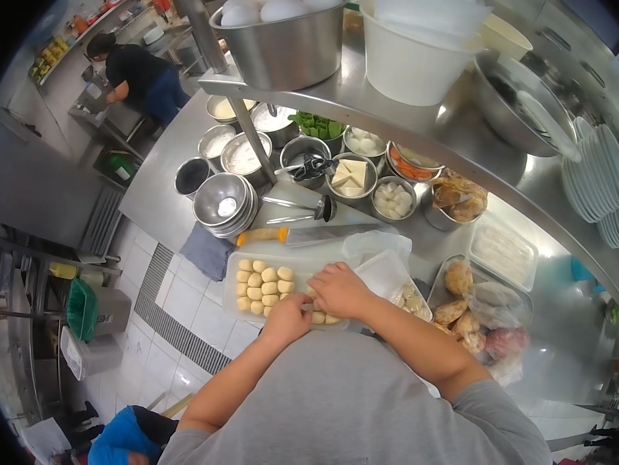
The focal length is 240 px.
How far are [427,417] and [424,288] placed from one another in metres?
0.41

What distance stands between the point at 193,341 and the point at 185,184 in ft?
3.49

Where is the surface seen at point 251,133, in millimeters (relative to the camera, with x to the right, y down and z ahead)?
(-120, -202, 449)

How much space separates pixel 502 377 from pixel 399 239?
511 mm

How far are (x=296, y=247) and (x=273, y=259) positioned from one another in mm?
68

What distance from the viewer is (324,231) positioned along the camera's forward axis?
0.62 metres

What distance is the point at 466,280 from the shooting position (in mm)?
495

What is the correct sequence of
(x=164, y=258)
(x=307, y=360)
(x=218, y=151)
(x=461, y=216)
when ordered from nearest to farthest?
(x=307, y=360) → (x=461, y=216) → (x=218, y=151) → (x=164, y=258)

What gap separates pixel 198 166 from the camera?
2.171 ft

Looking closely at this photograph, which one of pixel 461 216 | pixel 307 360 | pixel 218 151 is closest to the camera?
pixel 307 360

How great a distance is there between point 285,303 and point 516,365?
2.172 feet

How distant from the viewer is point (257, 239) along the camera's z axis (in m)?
0.60

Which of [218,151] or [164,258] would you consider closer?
[218,151]

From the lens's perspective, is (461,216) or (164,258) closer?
(461,216)

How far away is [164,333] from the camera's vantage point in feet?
4.21

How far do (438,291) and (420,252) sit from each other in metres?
0.13

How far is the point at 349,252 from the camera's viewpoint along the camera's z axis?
0.57 m

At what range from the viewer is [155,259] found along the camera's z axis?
4.654ft

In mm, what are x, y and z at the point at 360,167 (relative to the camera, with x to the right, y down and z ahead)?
(128, -169, 587)

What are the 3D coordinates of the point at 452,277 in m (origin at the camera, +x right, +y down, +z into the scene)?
(0.372, 0.113, 0.532)

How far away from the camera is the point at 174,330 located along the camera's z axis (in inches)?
51.09

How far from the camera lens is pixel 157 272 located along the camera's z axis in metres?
1.41
